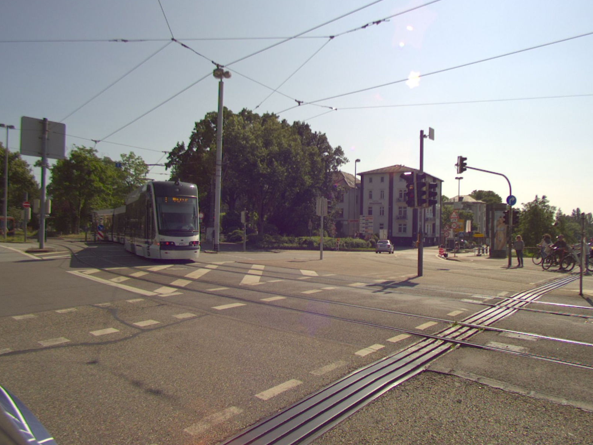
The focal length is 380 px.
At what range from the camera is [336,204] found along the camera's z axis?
6023cm

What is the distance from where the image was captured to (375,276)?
1249 centimetres

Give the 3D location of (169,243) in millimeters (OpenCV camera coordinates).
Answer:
(-5190, 828, 15721)

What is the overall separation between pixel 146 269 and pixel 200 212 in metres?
3.39

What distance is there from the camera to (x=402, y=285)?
10396mm

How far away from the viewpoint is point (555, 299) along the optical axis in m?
8.08

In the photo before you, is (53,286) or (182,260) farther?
(182,260)

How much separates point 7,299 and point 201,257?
8.09 meters

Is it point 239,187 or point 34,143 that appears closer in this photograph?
point 34,143

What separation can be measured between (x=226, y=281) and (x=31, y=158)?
20261mm

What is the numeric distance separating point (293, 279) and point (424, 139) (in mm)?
6342

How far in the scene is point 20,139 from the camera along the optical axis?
78.3ft

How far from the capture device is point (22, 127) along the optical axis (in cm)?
2389

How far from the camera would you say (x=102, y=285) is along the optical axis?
10322 mm

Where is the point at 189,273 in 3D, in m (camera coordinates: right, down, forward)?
(-3.83, 1.76, 13.68)

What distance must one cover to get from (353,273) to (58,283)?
30.3 feet

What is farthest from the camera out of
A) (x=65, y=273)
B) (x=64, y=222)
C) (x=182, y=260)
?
(x=64, y=222)

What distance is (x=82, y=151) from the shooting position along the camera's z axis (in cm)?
6800

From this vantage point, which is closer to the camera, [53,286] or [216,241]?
[53,286]

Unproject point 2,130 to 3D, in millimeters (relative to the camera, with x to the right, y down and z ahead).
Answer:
(-31737, -9635, 42058)

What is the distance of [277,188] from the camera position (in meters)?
34.7

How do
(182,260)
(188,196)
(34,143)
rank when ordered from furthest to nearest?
(34,143) > (188,196) > (182,260)

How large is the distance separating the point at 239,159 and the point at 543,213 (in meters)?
38.0
